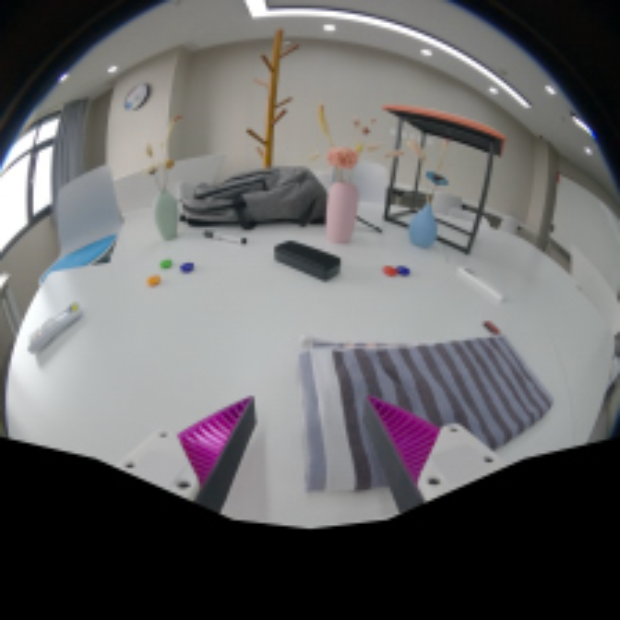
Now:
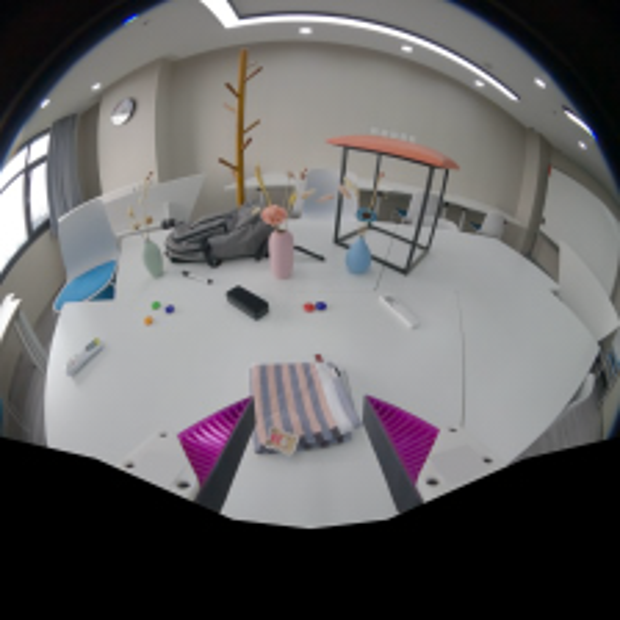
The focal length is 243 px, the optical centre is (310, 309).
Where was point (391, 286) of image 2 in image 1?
[461, 261]
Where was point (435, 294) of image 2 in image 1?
[501, 275]
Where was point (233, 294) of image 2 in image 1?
[288, 249]
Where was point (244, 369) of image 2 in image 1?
[327, 344]
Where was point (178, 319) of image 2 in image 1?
[200, 280]
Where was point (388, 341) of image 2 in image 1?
[487, 313]
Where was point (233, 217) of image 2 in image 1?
[274, 174]
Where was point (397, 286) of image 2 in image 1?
[466, 262]
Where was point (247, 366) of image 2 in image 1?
[330, 340]
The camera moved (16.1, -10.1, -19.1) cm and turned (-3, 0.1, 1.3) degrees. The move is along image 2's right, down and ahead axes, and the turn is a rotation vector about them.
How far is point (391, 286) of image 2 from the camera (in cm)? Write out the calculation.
In image 1: (461, 261)
Lens distortion: too large to triangulate
Estimated depth ≈ 78.0 cm
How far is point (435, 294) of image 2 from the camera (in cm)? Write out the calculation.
In image 1: (501, 275)
Lens distortion: too large to triangulate
Estimated depth ≈ 76.4 cm
